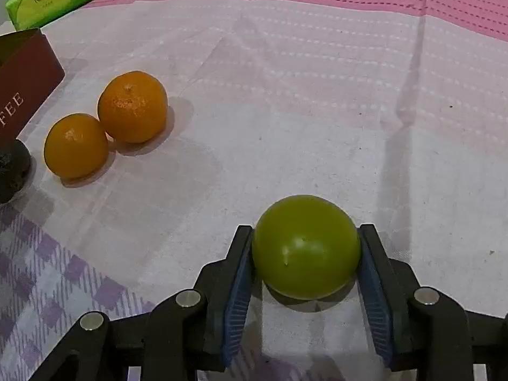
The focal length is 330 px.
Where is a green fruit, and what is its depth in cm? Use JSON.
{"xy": [306, 245], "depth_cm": 9.6}
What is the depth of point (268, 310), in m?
0.111
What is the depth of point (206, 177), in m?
0.152
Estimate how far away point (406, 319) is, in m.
0.069
